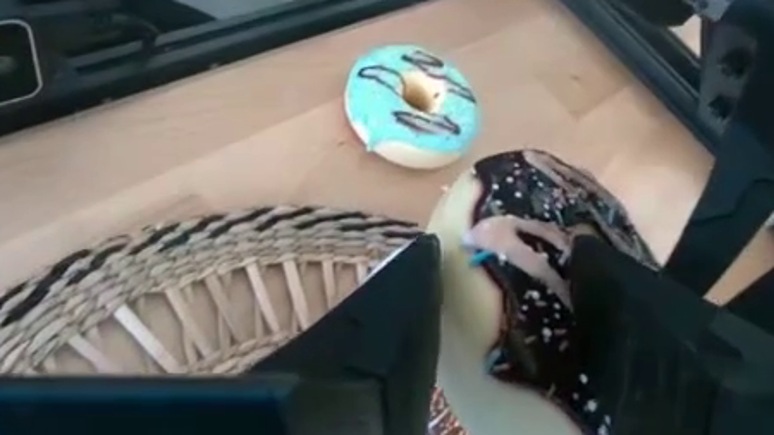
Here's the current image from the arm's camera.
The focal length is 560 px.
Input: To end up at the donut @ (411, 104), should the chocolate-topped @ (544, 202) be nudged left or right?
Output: left
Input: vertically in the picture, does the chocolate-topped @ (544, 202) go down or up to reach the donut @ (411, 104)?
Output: up
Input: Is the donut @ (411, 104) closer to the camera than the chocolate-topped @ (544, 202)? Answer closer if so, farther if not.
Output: farther
